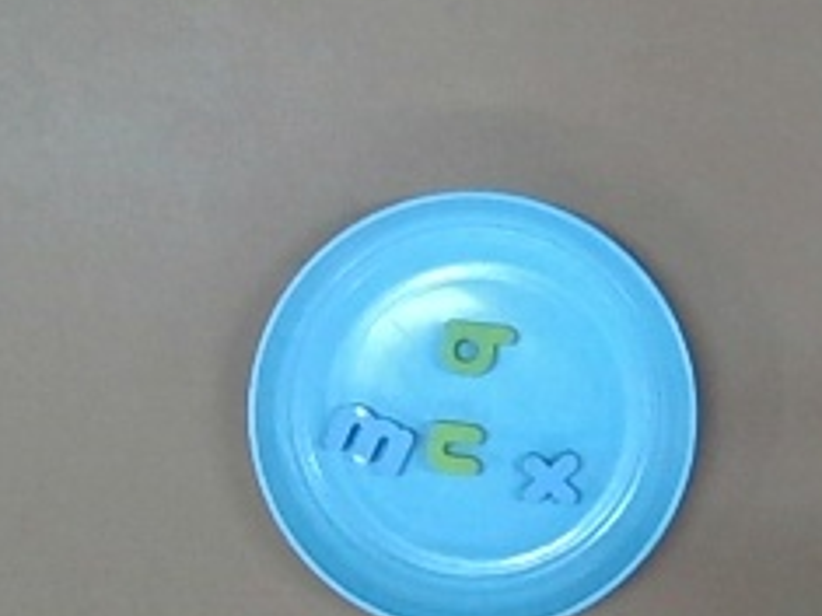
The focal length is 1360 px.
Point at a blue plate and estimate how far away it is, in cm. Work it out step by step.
Pixel: (341, 554)
Edges: (246, 416), (697, 416)
Span in the image = 697 - 246 = 451 px
Physical span ≈ 20.1 cm
Depth = focal length · physical span / span in the image = 1360 · 20.1 / 451 = 60.6 cm
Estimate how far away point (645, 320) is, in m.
0.611
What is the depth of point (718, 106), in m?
0.622
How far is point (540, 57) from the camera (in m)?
0.623
